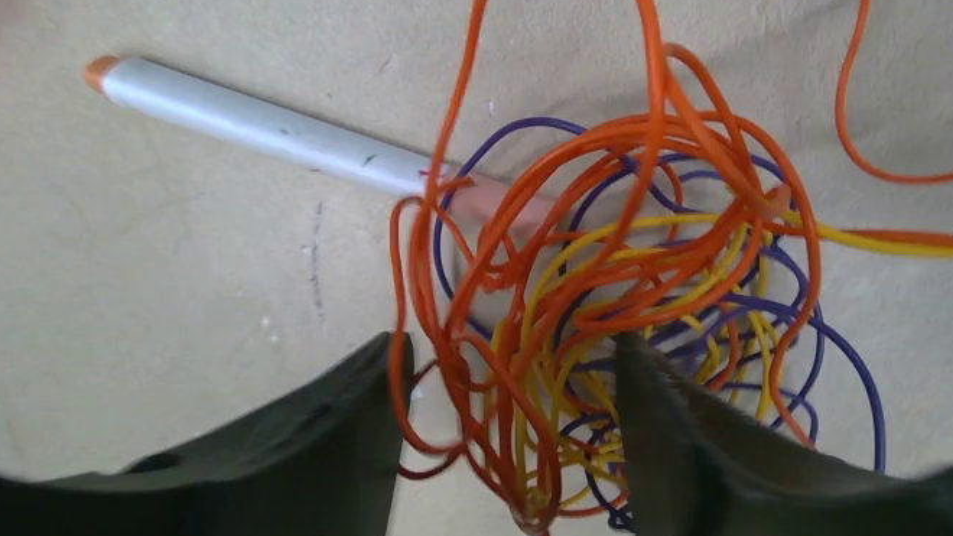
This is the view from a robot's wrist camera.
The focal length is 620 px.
How far is the marker at x=176, y=97 from the end of the gripper fingers?
(A) 0.227 meters (B) 0.106 meters
B
